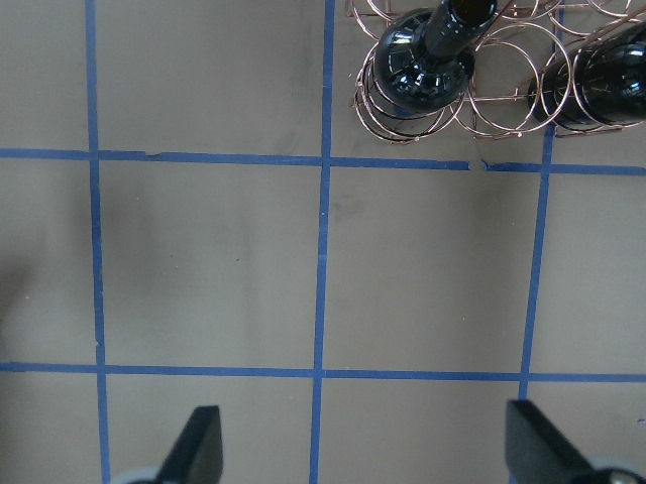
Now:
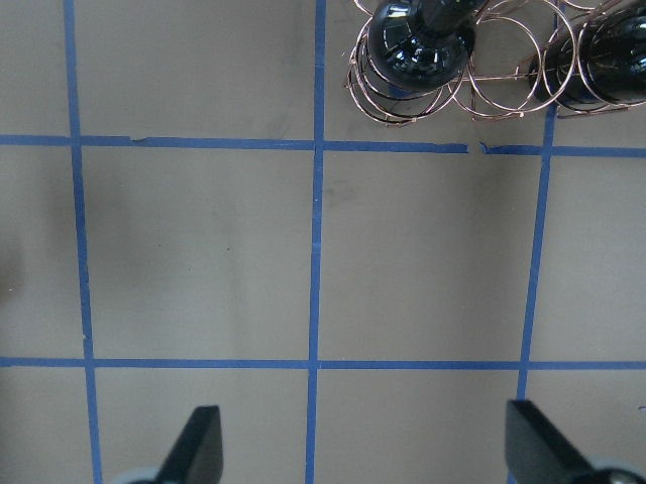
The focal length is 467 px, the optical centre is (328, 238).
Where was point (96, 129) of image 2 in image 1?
[113, 144]
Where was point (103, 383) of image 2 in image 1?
[114, 389]
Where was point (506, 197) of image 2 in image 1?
[506, 212]
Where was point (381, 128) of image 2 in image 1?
[385, 146]
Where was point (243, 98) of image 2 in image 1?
[254, 116]
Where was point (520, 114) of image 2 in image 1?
[518, 134]
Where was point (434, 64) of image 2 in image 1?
[436, 87]
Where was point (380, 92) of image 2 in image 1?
[384, 111]
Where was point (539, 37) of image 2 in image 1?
[537, 61]
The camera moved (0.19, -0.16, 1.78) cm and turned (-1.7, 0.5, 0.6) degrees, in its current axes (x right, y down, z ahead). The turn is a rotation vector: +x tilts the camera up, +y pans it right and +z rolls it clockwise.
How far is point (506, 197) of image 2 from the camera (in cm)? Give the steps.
Match in image 1: (506, 212)
Lens distortion: small
Corrected for the turn = (506, 212) rotated by (1.7, -0.5, -0.6) degrees = (501, 196)
Parallax in x = 501 − 506 = -5 px, too small to triangulate
Estimated depth ≈ 49.4 cm
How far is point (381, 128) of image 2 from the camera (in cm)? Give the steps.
Match in image 1: (385, 146)
Lens distortion: small
Corrected for the turn = (385, 146) rotated by (1.7, -0.5, -0.6) degrees = (380, 131)
Parallax in y = 131 − 128 = 3 px, too small to triangulate
Estimated depth ≈ 47.6 cm
